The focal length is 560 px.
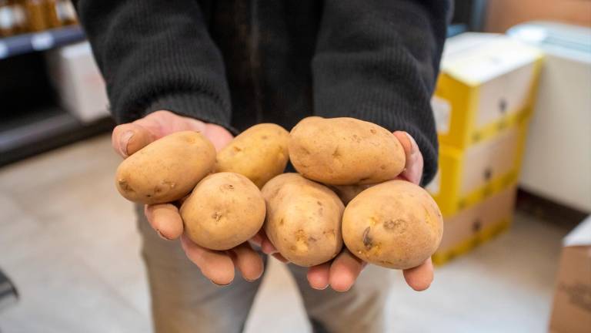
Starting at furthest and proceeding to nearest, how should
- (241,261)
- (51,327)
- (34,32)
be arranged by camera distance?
(34,32) > (51,327) > (241,261)

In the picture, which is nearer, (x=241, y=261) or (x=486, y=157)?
(x=241, y=261)

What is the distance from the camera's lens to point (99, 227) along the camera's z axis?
1879mm

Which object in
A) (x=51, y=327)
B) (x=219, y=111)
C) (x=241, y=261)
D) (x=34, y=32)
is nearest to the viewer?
(x=241, y=261)

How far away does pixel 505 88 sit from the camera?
1.57 meters

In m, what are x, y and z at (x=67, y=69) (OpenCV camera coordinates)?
(-0.95, -0.40, 2.32)

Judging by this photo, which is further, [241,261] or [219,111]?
[219,111]

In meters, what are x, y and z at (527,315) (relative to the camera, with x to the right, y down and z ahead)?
(0.61, 0.39, 1.46)

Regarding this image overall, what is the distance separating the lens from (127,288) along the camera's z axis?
63.2 inches

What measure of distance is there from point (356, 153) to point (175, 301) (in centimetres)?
41

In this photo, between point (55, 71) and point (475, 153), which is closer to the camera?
point (475, 153)

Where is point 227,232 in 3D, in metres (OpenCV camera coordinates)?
(-0.07, 0.07, 0.61)

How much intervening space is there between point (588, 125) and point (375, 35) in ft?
3.47

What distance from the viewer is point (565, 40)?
1.64 m

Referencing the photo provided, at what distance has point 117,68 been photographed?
817 mm

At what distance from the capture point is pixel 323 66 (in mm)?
832

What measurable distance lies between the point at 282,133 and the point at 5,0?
1853mm

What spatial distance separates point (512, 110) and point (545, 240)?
0.45m

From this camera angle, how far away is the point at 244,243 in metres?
0.68

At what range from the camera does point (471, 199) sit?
1654 millimetres

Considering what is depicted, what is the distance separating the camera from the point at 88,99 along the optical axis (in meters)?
2.38

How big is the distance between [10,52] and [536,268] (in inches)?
78.8

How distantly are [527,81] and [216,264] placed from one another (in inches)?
51.7
